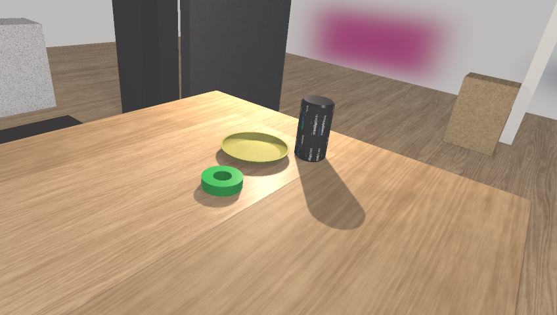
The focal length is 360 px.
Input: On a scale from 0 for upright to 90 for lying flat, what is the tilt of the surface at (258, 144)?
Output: 89°.
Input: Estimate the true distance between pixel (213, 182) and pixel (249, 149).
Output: 17.0 cm.
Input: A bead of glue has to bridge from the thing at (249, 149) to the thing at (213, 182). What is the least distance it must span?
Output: 3.7 cm.
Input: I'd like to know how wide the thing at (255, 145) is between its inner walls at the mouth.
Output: 13.3 cm.
